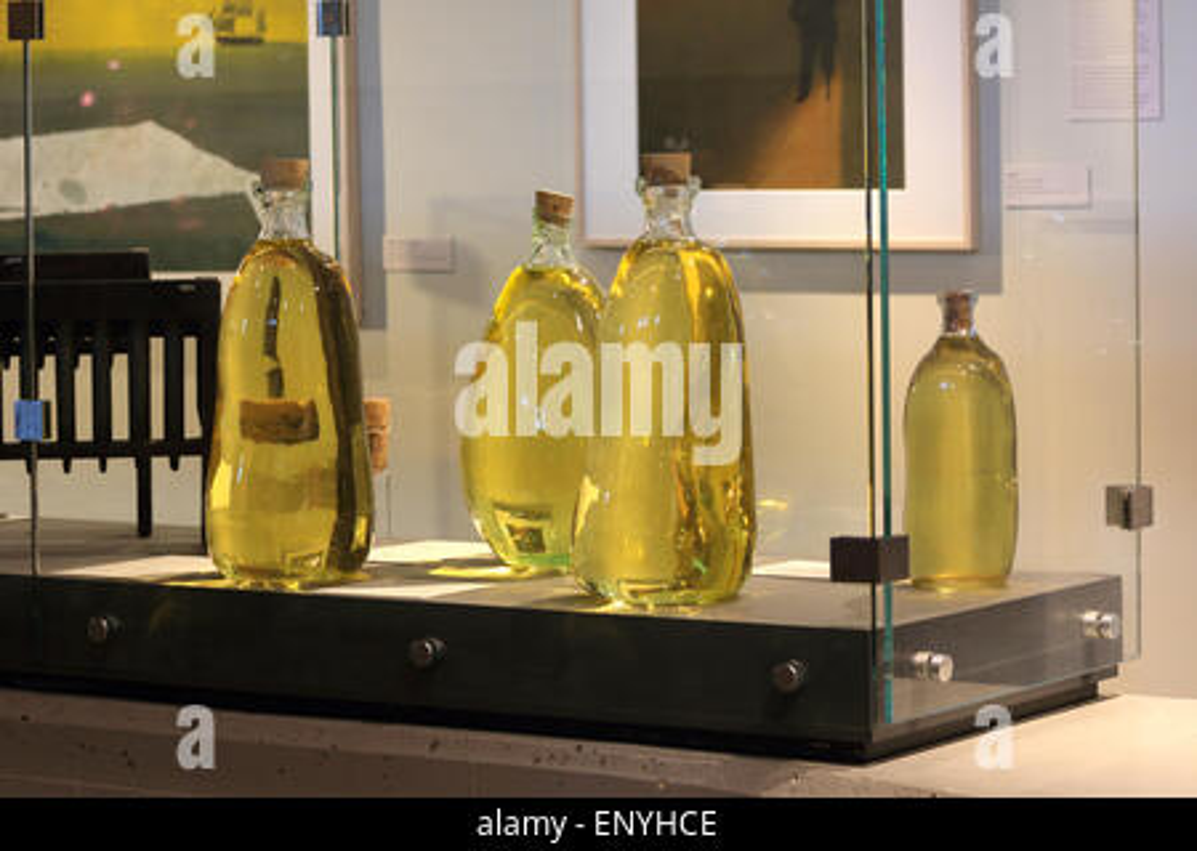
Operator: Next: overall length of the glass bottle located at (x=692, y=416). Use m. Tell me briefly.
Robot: The length of the glass bottle located at (x=692, y=416) is about 0.32 m.
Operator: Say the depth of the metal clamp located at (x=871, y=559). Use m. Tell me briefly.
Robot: Looking through the camera, the metal clamp located at (x=871, y=559) is about 2.51 m away.
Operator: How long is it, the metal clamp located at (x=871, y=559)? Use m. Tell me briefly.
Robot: The object referred to as the metal clamp located at (x=871, y=559) is roughly 0.05 m long.
